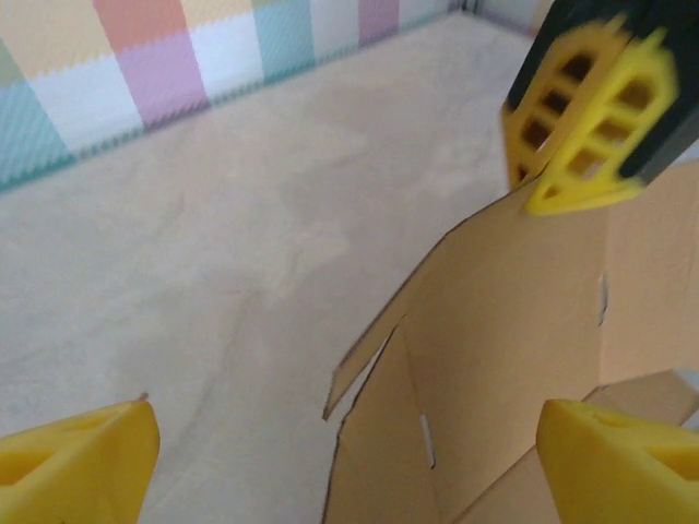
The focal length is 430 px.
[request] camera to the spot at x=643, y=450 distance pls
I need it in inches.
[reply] 2.7
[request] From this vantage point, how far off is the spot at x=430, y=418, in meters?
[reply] 0.194
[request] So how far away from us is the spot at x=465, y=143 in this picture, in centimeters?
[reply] 48.2
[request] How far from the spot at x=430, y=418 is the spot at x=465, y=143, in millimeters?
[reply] 367
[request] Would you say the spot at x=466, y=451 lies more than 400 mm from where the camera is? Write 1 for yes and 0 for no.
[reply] 0
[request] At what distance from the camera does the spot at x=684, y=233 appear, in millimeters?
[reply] 239
